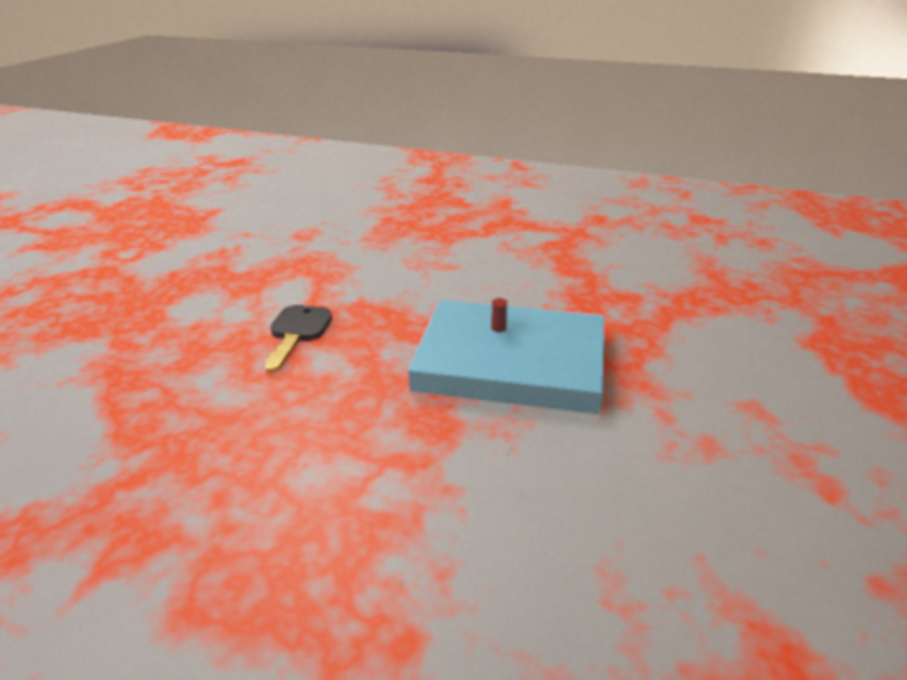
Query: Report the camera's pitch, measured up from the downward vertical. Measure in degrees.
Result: About 56 degrees.
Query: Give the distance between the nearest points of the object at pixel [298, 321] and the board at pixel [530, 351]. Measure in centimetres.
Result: About 5.1 cm.
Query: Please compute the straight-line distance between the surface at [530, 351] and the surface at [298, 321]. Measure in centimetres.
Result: About 11.2 cm.
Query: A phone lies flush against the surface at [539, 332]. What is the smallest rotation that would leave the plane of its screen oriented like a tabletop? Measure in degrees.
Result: About 0 degrees.
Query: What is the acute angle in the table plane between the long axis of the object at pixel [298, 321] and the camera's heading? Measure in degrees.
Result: About 10 degrees.
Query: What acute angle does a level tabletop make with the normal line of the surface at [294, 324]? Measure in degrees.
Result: About 89 degrees.
